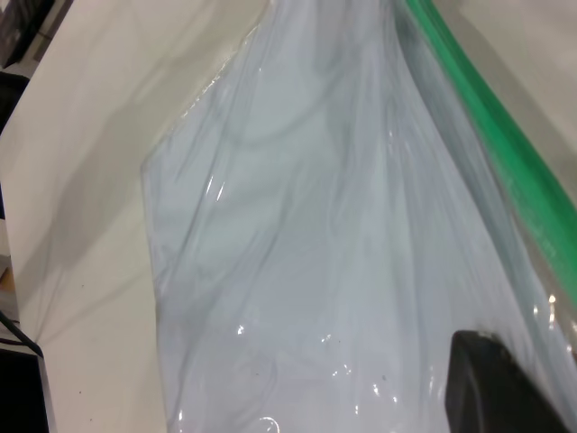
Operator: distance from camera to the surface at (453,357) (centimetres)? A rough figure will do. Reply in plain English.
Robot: Relative to the camera, the surface at (453,357) sits at a depth of 12cm.
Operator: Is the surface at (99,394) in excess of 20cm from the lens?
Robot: yes
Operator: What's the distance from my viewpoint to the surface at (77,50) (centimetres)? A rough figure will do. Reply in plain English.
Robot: The z-distance from the camera to the surface at (77,50) is 60cm.
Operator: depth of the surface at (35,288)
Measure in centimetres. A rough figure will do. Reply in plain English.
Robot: The surface at (35,288) has a depth from the camera of 47cm.
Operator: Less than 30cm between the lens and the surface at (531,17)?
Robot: yes
